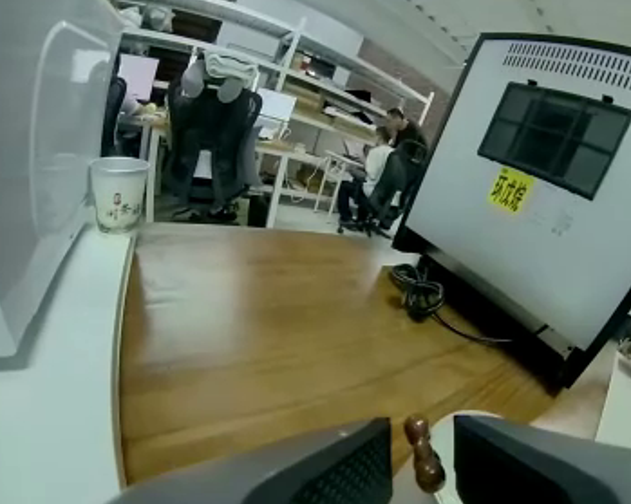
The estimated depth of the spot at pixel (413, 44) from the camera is 341.3 cm.
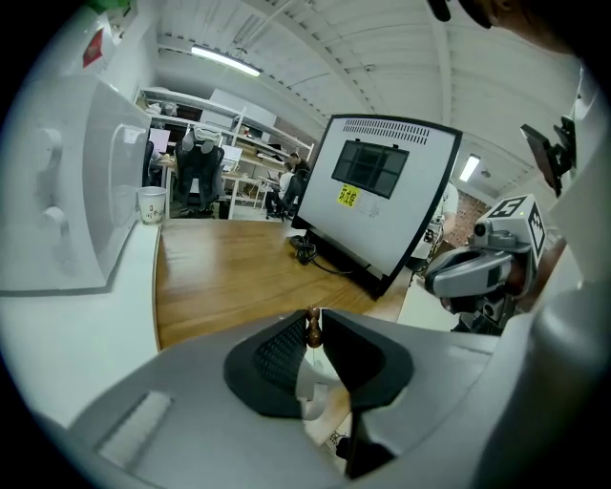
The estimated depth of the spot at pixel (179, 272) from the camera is 21.9 cm.
